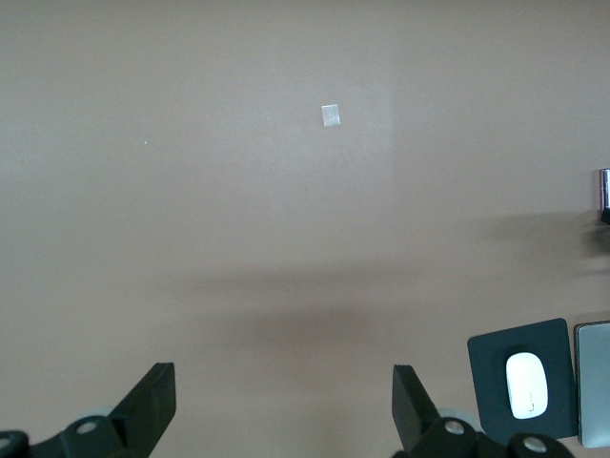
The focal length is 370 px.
Lengthwise, the white mouse comes in at around 0.108 m.
The width of the white mouse is 0.060 m.
